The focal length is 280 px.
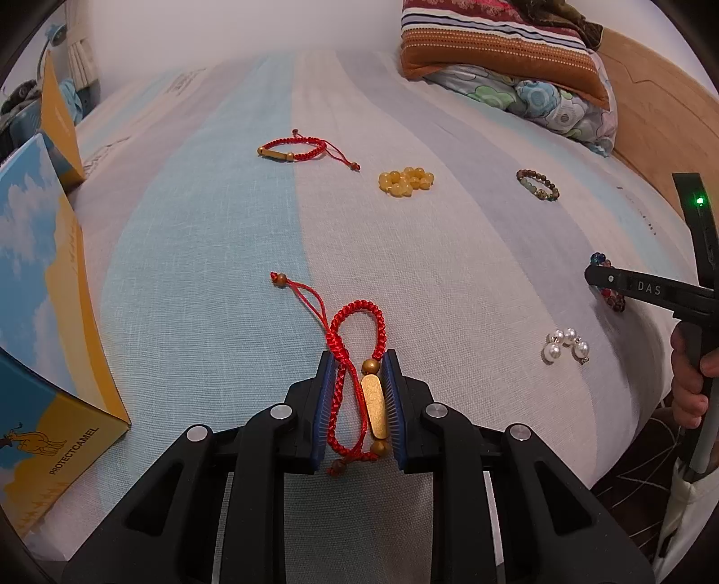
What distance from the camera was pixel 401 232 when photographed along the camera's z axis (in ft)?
0.597

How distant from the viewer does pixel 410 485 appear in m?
0.096

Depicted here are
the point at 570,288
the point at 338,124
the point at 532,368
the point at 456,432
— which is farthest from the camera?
the point at 338,124

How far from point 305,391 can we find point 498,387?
0.324ft

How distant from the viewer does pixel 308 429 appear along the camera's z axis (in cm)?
7.1

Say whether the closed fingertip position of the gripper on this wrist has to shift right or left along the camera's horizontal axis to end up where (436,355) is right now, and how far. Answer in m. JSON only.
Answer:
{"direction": "right", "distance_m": 0.040}

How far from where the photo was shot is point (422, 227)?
0.188 metres

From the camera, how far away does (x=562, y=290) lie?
170 millimetres

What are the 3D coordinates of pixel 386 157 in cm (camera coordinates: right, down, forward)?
(2.9, -13.6, 24.7)

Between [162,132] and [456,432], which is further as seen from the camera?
[162,132]

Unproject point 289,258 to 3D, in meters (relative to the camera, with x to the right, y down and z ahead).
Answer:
(-0.040, -0.021, 0.160)

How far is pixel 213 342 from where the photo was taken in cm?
12.5

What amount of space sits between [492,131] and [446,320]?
436 millimetres

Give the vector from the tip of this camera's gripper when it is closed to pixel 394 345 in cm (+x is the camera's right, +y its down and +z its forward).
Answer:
(1.8, -1.0, 0.4)

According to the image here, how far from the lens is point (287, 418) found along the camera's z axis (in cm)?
7.2

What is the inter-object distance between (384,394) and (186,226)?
0.174m

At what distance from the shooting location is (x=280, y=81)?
503 millimetres

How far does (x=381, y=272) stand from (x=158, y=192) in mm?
218

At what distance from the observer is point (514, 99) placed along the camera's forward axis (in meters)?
0.578

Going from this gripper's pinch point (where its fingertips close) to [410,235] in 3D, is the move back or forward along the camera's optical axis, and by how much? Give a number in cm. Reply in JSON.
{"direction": "forward", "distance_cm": 5.1}

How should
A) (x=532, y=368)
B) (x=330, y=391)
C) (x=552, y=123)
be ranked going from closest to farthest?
(x=330, y=391)
(x=532, y=368)
(x=552, y=123)

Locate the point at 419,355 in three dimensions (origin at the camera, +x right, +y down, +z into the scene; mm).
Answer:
(31, 30, 132)

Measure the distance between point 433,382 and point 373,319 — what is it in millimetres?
44

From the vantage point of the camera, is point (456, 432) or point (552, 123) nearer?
point (456, 432)

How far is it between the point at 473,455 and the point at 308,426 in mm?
46

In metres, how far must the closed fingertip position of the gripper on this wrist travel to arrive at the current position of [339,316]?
0.026

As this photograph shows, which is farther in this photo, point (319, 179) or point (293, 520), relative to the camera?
point (319, 179)
